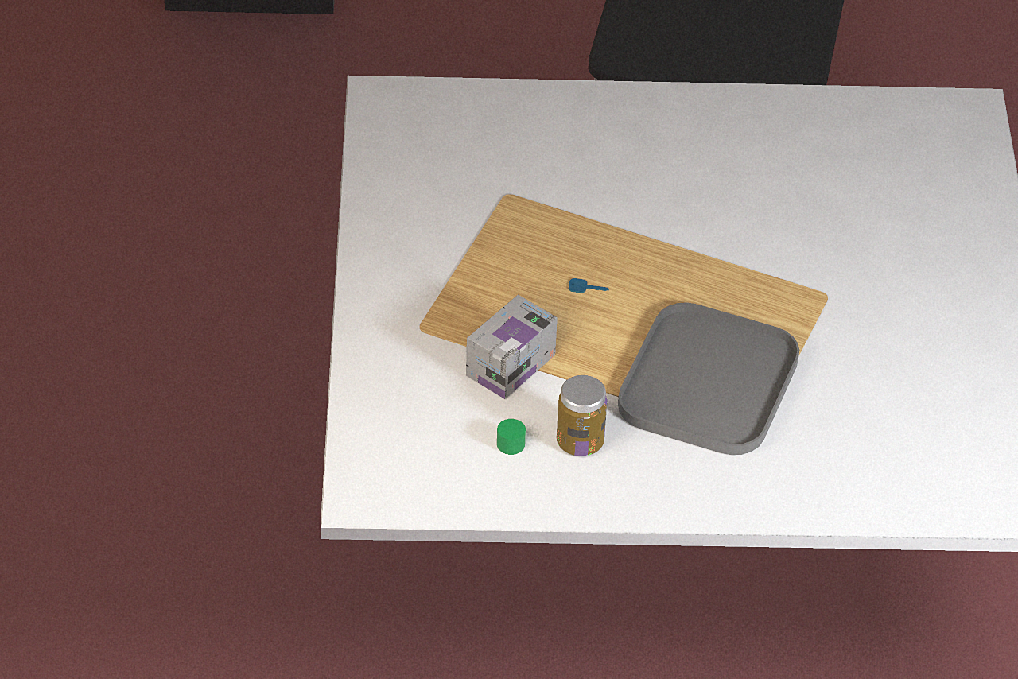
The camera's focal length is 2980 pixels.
<question>Can you measure the jar at (581, 416) to the cylinder at (510, 436), in meters? A rough figure will do. Number only.</question>
<answer>0.1</answer>
<question>closer to camera: the spot at (621, 9) or the cylinder at (510, 436)?</question>
<answer>cylinder at (510, 436)</answer>
<question>Less than 2 meters from the camera: is that where the box at (510, 346) is?</question>
<answer>no</answer>
<question>How far is the box at (510, 346) to the spot at (743, 334), in meters? A rough figure will do. Number only.</question>
<answer>0.4</answer>
<question>In this picture, how far from the camera is the key at (583, 285), in meters? A rough figure will do. Number only.</question>
<answer>4.4</answer>
<question>I want the one farther from the camera, the jar at (581, 416) or the spot at (24, 560).</question>
<answer>spot at (24, 560)</answer>
<question>What's the camera depth reading for the spot at (630, 370), in meters? A rough figure will do. Number only.</question>
<answer>4.3</answer>
